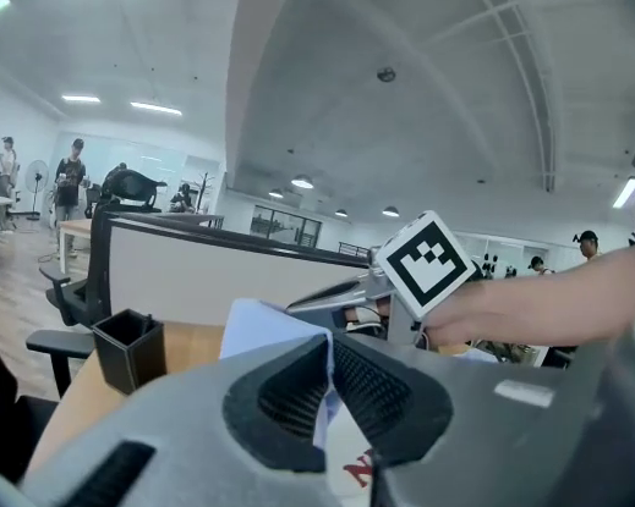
Tell me how far into the scene the point at (180, 148) sits, measured from the camera. A rough figure will do.
Answer: 3.5 metres
does the camera sit more than 10 metres from the point at (301, 152)
Write 1 for yes and 0 for no.
Answer: 0
The point at (189, 299) or the point at (430, 137), farther from camera?
Answer: the point at (430, 137)
What distance is the point at (471, 113) from the camera at? A rough figure will do.
Answer: 1.9 metres
Looking at this photo, what's the depth of the point at (213, 259)? A rough figure will do.
Answer: 0.5 metres
